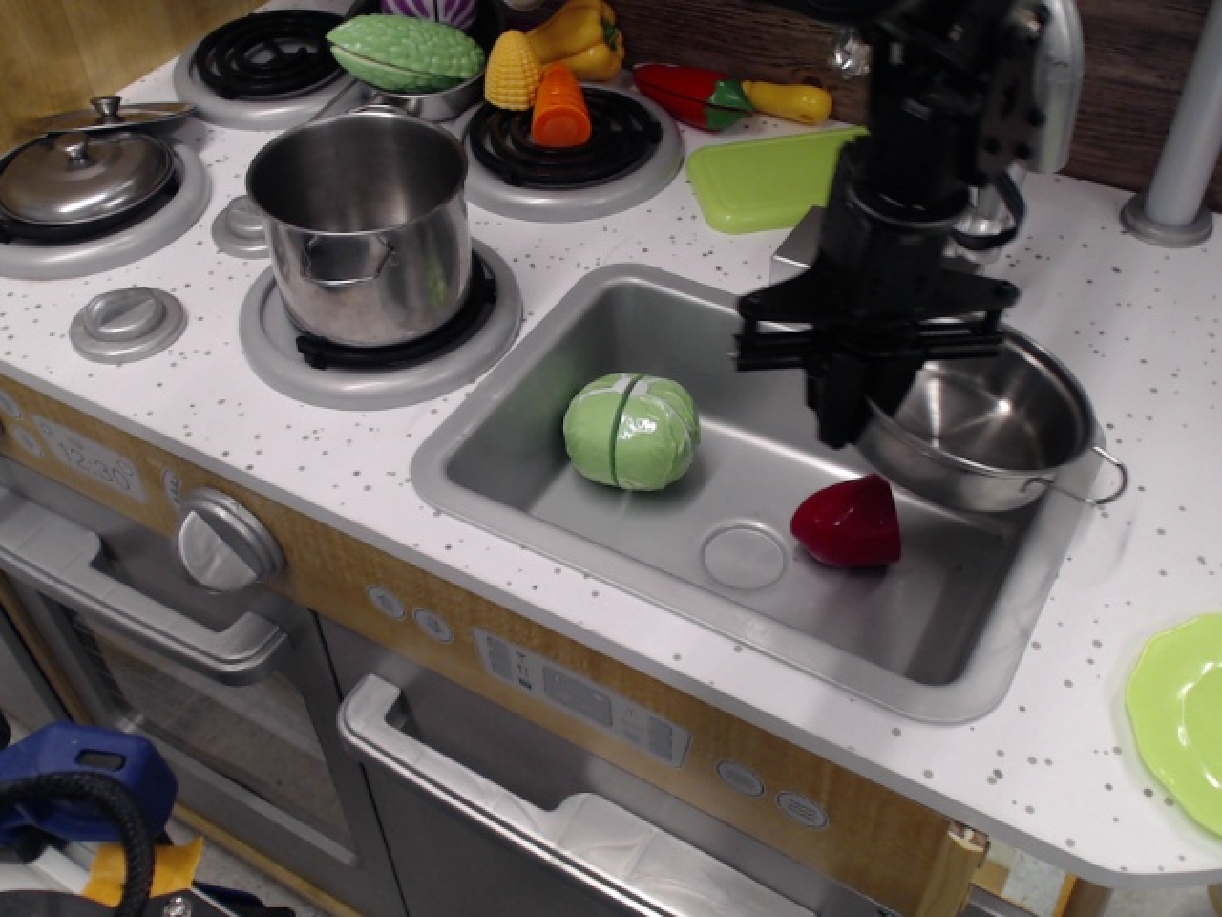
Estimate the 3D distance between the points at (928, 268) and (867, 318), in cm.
2.7
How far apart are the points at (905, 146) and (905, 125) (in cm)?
0.7
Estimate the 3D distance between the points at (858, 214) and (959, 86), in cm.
5.2
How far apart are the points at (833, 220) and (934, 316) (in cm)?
5.0
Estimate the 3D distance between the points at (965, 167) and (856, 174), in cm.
3.6
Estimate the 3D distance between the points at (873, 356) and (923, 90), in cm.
10.3
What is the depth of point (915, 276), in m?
0.399
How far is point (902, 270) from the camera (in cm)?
39.7
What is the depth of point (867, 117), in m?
0.383
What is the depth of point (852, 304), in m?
0.407
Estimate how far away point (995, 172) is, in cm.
37.5
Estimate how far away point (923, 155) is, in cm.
36.5
